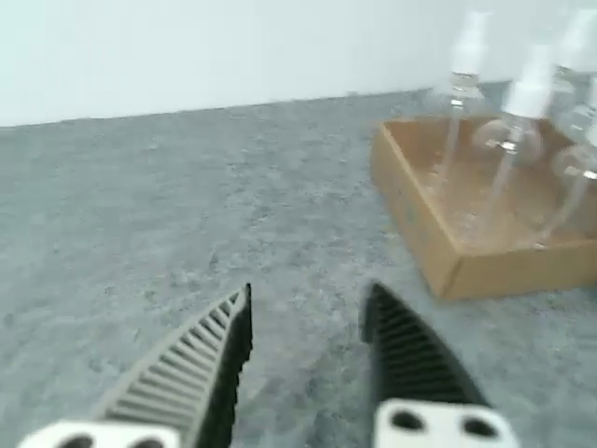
The depth at point x=99, y=338 is 9 inches.
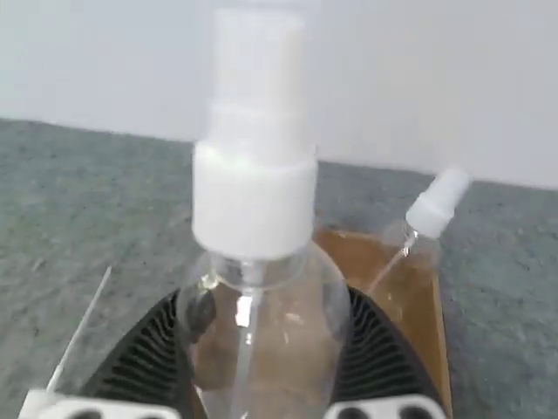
The depth at the capped bottle at x=257, y=341 is 4 inches.
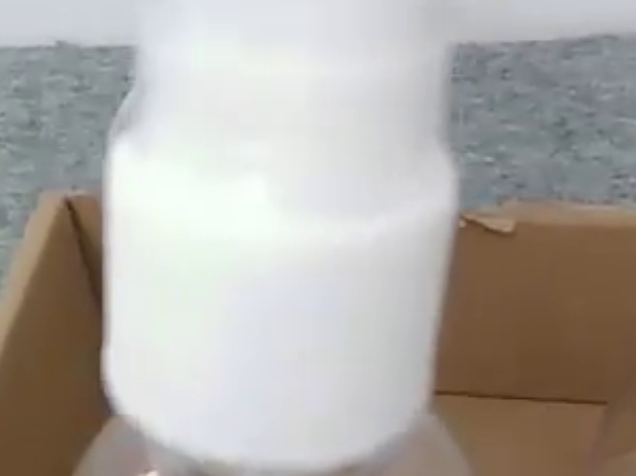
The depth at point x=609, y=358 is 8 inches.
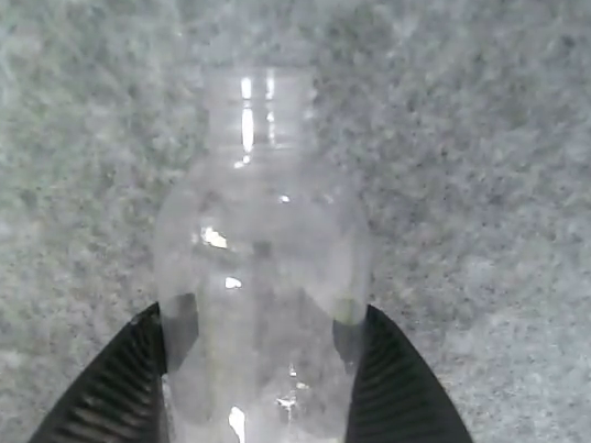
The depth at point x=298, y=88 is 5 inches.
